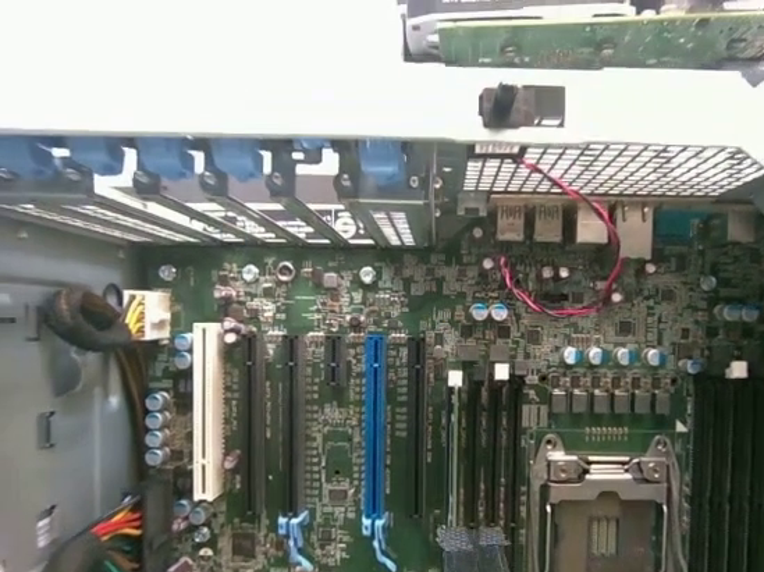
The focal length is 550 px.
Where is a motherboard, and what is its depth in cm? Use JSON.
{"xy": [359, 404], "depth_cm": 28.0}
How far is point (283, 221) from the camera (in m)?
0.21
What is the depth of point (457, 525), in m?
0.28
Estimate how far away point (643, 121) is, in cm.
12.5
